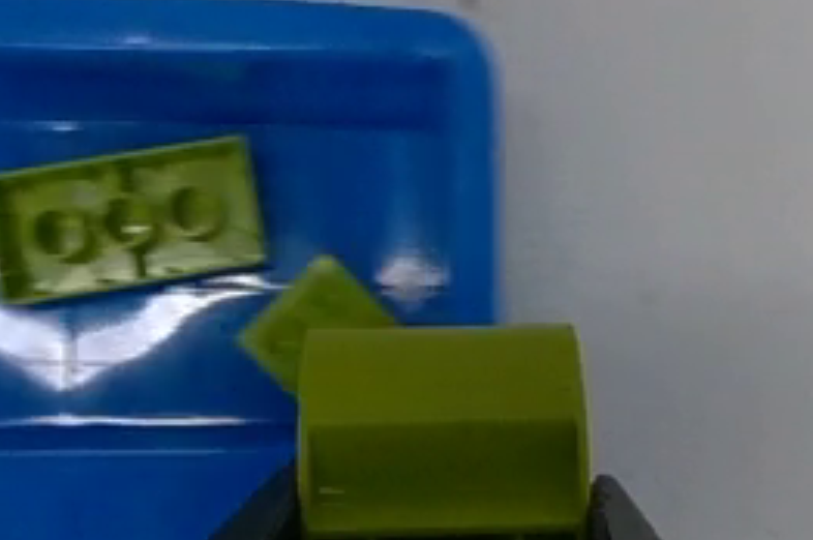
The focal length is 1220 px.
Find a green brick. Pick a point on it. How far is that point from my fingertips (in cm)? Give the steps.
Where the fingertips would meet: pixel (452, 493), depth ≈ 14.9 cm
Green brick: pixel (166, 215), depth ≈ 30.1 cm
Ahead = object depth - fingertip depth = 30.1 - 14.9 = 15.2 cm
Right of the fingertips ≈ -7.7 cm
Down from the fingertips ≈ -5.1 cm
Straight-line distance = sqrt(ahead^2 + right^2 + down^2) = sqrt(15.2^2 + (-7.7)^2 + (-5.1)^2) = 17.8 cm
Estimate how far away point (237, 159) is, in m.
0.30
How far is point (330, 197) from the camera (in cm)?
32.0
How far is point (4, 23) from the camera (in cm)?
23.3
